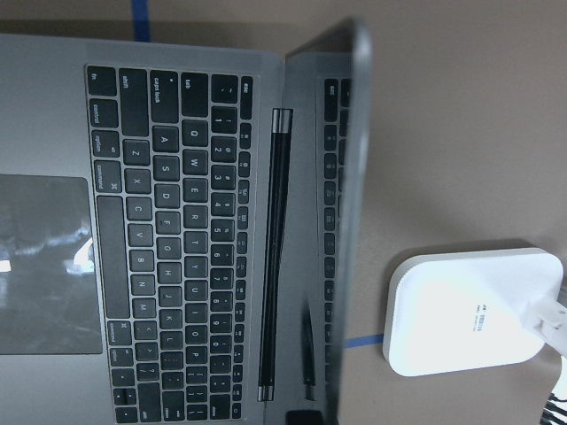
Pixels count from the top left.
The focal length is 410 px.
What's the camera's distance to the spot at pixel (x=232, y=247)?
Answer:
Roughly 29.0 centimetres from the viewpoint.
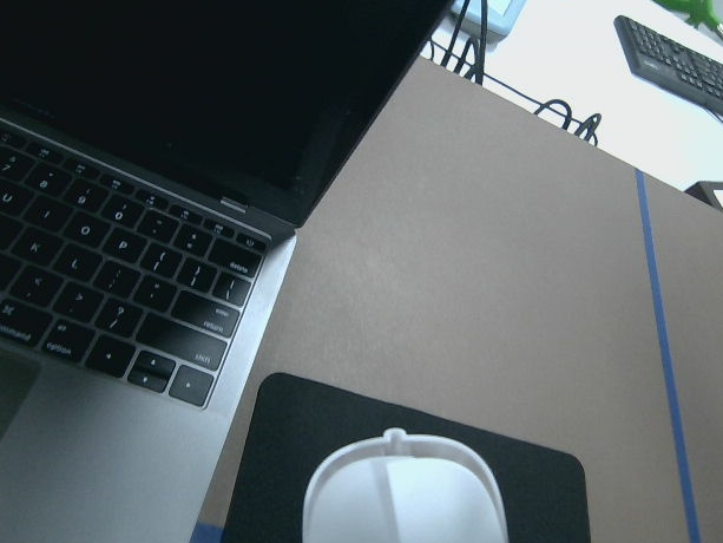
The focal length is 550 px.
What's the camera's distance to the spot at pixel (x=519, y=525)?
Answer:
Roughly 30.5 centimetres from the viewpoint.
